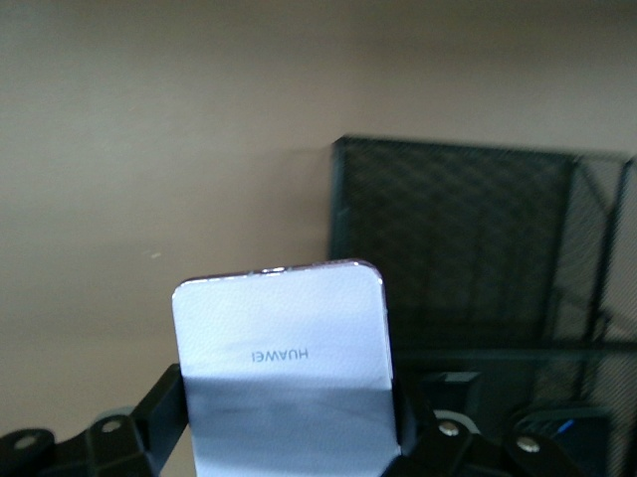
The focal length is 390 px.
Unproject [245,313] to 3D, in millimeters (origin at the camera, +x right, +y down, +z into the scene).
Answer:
(-26, 26, 134)

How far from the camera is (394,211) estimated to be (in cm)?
37.5

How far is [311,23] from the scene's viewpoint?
341 mm

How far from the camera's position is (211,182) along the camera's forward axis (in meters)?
0.36

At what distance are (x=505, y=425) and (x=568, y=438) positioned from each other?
0.06m

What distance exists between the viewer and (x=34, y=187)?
349 mm

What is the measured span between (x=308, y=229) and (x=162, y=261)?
14.4 cm

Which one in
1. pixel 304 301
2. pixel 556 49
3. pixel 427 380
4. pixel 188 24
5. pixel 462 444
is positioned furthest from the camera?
pixel 556 49

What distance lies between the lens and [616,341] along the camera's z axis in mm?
265

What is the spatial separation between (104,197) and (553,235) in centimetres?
44.4

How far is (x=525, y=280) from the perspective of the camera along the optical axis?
1.311ft

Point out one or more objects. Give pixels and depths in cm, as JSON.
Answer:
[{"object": "phone", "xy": [281, 327], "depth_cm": 13.2}, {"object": "basket", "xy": [449, 238], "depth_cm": 38.5}, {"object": "blue light", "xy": [563, 425], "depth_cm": 30.4}]

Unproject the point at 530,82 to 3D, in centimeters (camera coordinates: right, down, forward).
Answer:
(19.9, -15.0, 36.4)

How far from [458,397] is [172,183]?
0.30 m

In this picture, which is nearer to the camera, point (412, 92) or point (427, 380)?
point (427, 380)

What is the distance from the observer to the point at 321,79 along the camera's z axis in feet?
1.15

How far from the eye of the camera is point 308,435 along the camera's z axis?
0.432 ft

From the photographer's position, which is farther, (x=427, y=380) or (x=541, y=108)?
(x=541, y=108)
